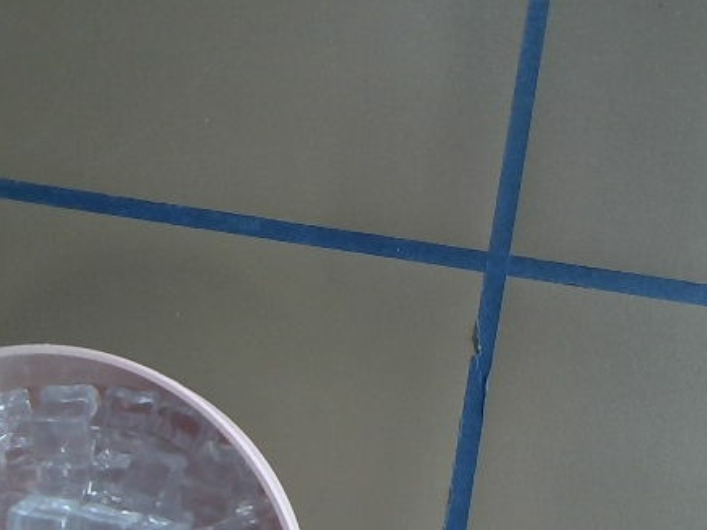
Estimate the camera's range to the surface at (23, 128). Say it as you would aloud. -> Thirty-nine centimetres.
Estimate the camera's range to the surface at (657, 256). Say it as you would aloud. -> Thirty-four centimetres.
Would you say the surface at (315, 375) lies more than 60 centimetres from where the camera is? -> No.
